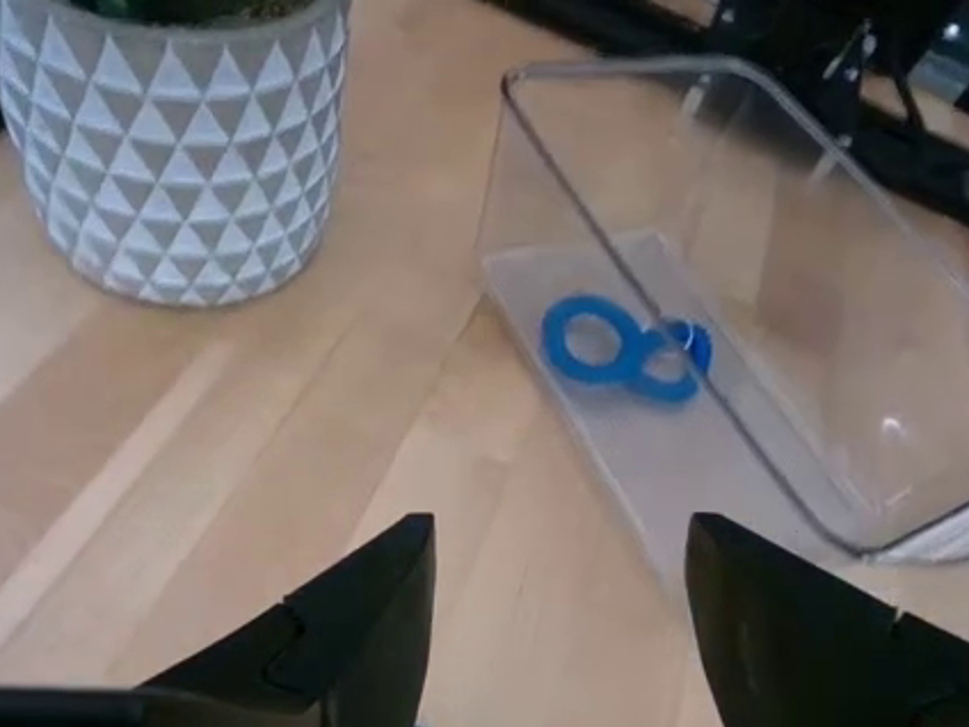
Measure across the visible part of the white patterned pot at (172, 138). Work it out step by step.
Real size: about 11.7 cm
Edges: (21, 154), (339, 154)
Size in the image = 339 - 21 = 318 px
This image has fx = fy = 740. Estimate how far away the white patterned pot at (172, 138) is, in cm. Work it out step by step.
Distance = focal length * real size / size in the image = 740 * 11.7 / 318 = 27.2 cm
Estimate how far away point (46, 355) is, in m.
0.292
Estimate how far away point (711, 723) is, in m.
0.277
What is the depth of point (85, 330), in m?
0.303
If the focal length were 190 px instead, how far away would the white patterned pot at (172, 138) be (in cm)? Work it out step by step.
Distance = focal length * real size / size in the image = 190 * 11.7 / 318 = 7.0 cm
